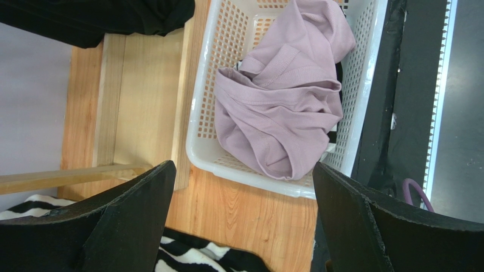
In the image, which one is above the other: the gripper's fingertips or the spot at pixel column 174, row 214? The gripper's fingertips.
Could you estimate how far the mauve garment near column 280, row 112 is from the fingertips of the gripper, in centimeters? 22.7 centimetres.
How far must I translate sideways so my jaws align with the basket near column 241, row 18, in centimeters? Left 1.1 centimetres.
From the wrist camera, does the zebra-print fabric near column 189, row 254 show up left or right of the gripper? Left.
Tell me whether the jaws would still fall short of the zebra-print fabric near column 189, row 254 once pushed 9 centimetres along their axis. No.
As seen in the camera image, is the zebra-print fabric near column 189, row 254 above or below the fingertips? Below.
